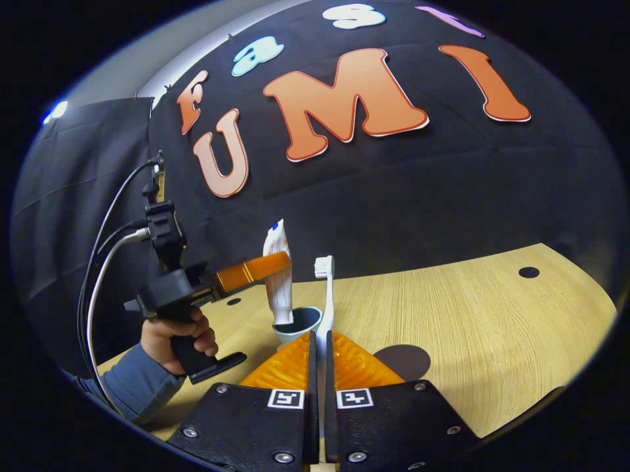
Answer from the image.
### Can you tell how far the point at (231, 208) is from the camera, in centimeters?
Approx. 74.1 cm.

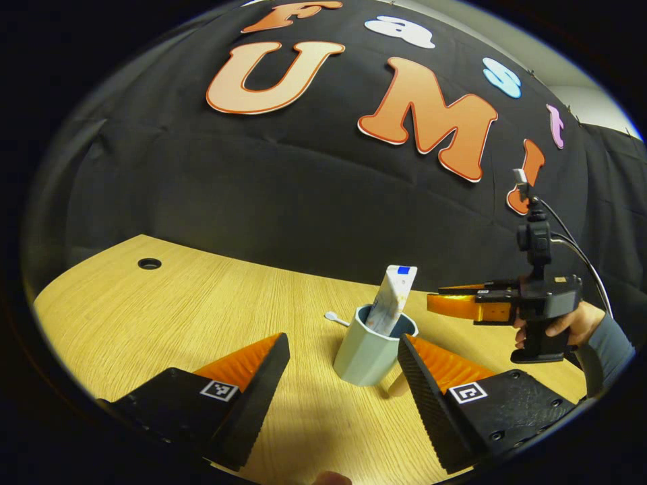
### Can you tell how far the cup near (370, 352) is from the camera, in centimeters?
Approx. 20.4 cm.

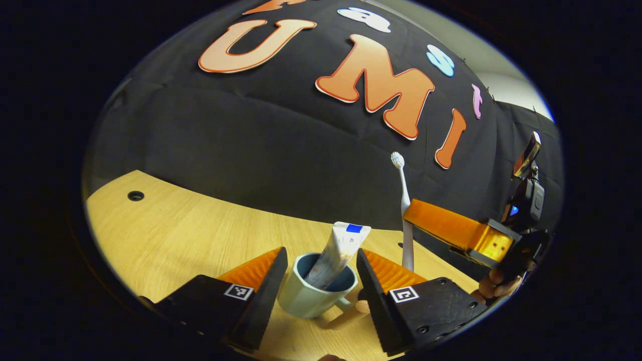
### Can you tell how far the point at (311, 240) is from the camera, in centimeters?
Approx. 40.2 cm.

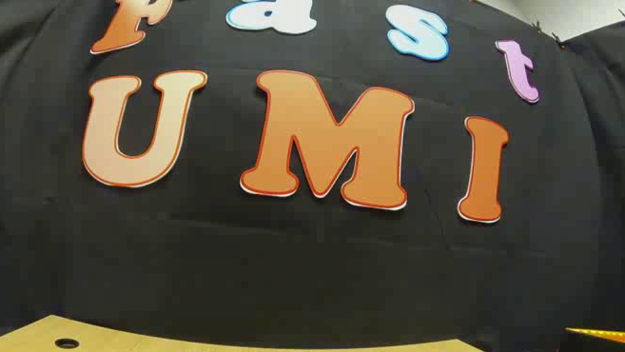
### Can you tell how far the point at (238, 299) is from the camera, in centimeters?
Approx. 61.0 cm.

